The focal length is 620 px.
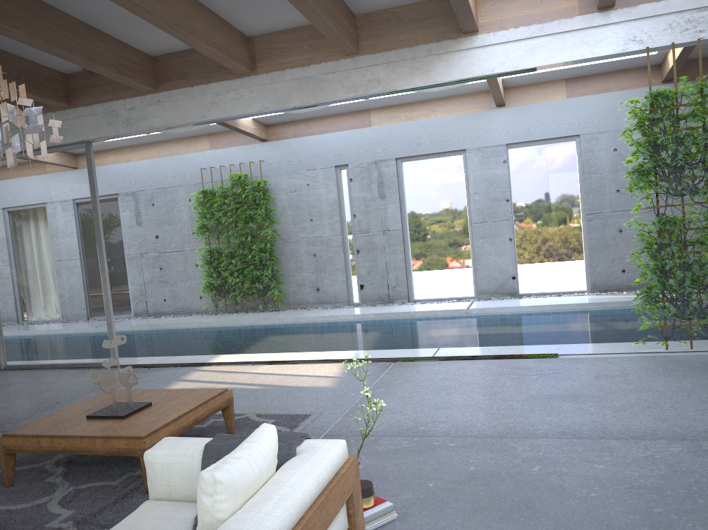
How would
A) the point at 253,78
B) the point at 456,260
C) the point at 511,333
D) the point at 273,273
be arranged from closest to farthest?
1. the point at 253,78
2. the point at 511,333
3. the point at 456,260
4. the point at 273,273

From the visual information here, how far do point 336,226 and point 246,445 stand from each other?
866 cm

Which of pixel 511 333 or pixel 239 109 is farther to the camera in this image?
pixel 511 333

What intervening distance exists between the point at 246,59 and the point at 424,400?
392cm

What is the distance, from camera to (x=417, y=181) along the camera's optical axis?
10.5 meters

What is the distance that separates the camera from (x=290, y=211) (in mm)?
11173

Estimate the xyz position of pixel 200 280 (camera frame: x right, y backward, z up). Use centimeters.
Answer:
(-293, -1185, -29)

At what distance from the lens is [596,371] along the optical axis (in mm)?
5325

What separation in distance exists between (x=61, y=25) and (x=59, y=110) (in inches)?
76.6

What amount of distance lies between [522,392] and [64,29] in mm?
5086

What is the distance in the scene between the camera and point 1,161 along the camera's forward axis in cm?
783

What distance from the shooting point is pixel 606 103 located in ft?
31.0

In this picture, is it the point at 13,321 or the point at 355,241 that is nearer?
the point at 13,321

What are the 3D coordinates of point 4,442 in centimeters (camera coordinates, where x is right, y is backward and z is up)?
(-219, -389, -111)

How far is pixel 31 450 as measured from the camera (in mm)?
3835

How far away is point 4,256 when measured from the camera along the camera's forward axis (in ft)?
26.1

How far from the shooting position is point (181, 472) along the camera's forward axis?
2.80 metres

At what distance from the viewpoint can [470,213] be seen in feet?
33.6

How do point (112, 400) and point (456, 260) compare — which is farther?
point (456, 260)

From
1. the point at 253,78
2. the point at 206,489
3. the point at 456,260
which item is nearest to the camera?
the point at 206,489

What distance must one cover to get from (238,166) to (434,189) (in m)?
3.65

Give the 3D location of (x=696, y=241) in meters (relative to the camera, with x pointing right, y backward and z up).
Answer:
(2.96, -5.36, 0.20)

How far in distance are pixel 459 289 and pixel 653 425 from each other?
654 centimetres
